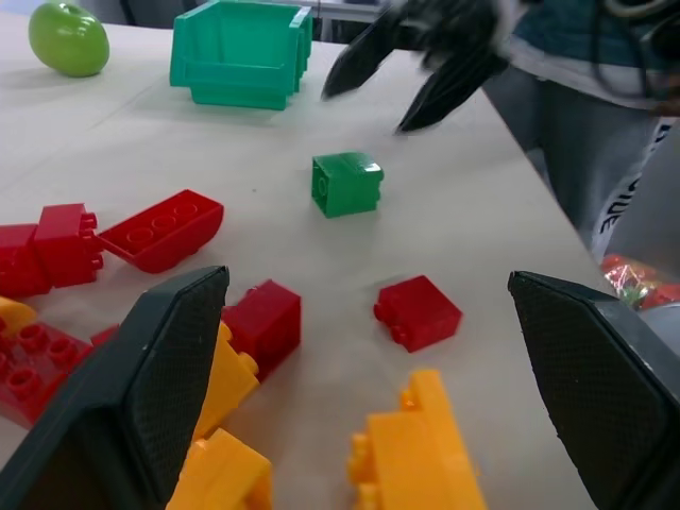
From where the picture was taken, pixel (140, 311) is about 72 mm away.
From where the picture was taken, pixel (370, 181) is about 276 mm away.
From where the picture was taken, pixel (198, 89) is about 418 mm away.
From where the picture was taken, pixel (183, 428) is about 73 mm away.
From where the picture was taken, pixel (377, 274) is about 229 mm away.
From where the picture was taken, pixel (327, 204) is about 271 mm away.
